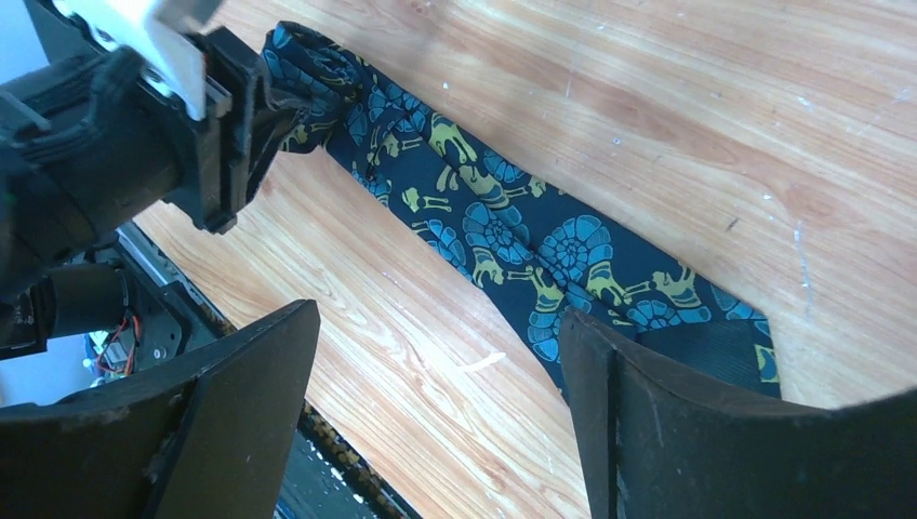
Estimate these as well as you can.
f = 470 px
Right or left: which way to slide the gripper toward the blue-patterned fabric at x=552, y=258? right
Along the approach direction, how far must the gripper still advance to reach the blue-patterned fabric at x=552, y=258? 70 mm
